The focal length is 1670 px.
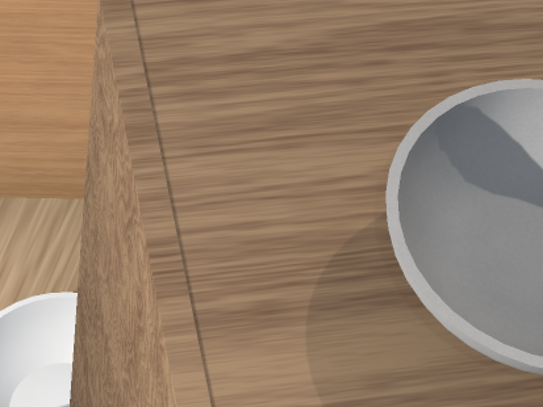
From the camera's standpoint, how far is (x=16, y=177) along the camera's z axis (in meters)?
0.91

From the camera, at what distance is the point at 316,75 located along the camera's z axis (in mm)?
460

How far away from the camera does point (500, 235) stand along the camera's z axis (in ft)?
1.42

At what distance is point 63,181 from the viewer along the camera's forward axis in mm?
919

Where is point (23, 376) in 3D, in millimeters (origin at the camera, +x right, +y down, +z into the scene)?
(-129, 90, 864)

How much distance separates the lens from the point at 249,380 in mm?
405

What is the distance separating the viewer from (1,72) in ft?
2.73

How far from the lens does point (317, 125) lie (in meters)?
0.45

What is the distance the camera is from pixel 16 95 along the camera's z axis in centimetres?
84.9

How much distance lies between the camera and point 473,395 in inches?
16.20
